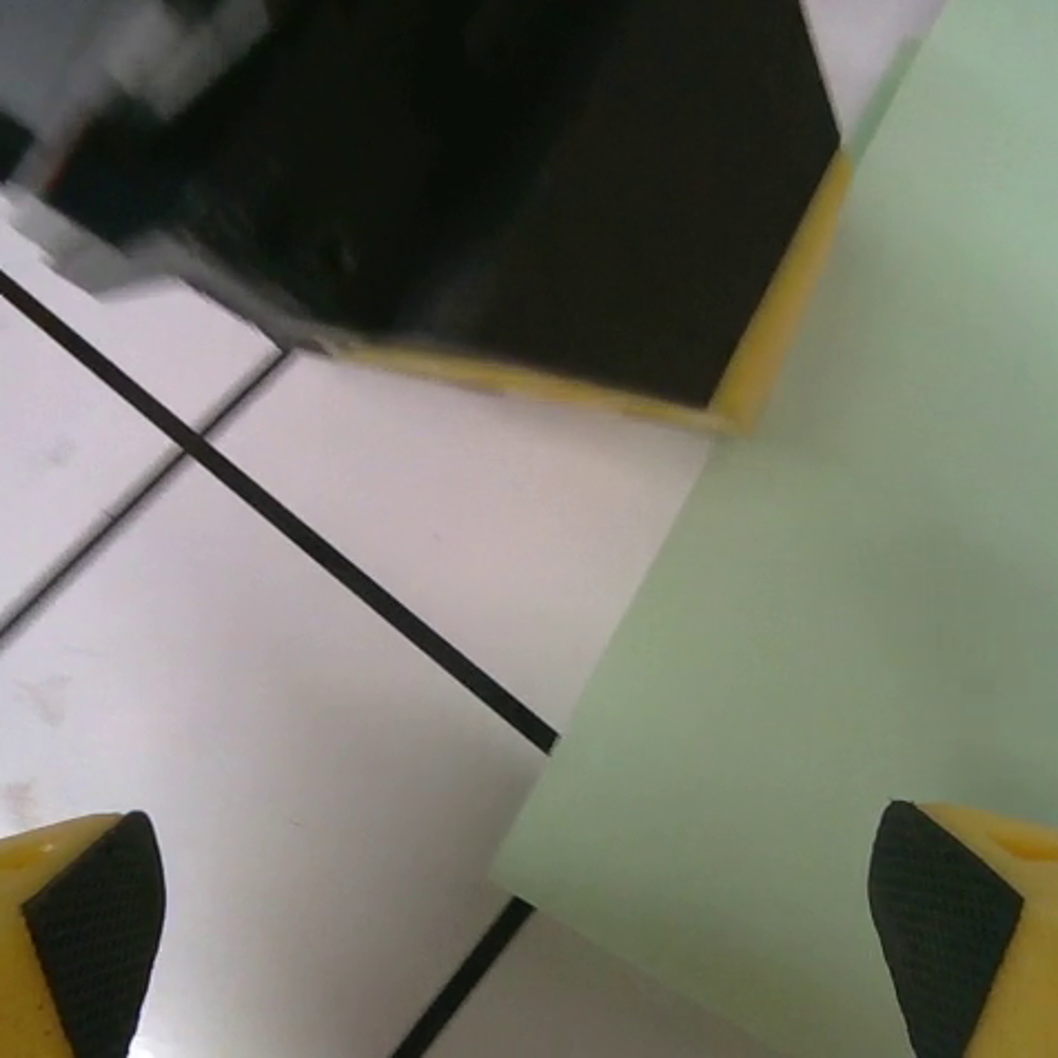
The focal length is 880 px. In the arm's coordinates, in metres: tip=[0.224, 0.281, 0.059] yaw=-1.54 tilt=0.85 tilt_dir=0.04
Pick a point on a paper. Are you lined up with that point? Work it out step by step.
Paper: at (930, 591)
Where the gripper would land if it went straight down: (524, 868)
Error right in the picture ≈ 0.073 m
Error up in the picture ≈ 0.044 m
Picture right, in the arm's axes = (cos(yaw), sin(yaw)) = (cos(-1.54), sin(-1.54)) = (0.031, -1.000)
Picture up, in the arm's axes = (-sin(yaw), cos(yaw)) = (1.000, 0.031)
Move = error right · picture right + error up · picture up = 0.073 · (0.031, -1.000) + 0.044 · (1.000, 0.031) = (0.046, -0.072) m
Target = tip + move = (0.224, 0.281) + (0.046, -0.072) = (0.270, 0.209) m
Distance to move = √(0.046² + (-0.072)²) = 0.085 m
Lined up (within 0.02 m)? 0.085 ≥ 0.02, so no
